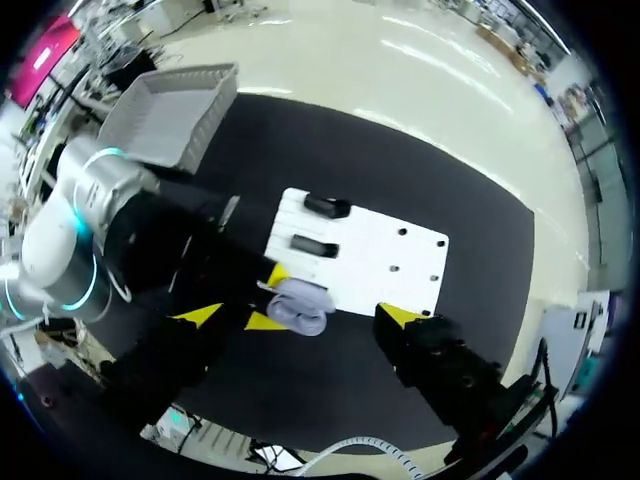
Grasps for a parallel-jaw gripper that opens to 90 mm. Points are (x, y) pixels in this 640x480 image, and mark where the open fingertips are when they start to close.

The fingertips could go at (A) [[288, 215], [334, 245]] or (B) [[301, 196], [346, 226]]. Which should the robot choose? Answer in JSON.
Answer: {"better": "B", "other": "misses"}

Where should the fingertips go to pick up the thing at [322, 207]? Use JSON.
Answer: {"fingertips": [[322, 225], [328, 195]]}

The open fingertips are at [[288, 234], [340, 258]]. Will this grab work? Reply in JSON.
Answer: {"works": true}

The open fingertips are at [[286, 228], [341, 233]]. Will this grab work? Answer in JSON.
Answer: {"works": false, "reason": "slips"}

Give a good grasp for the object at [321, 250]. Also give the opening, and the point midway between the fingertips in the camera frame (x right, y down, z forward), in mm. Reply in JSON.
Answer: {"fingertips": [[286, 243], [341, 251]], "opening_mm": 81, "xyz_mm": [9, 21, 306]}

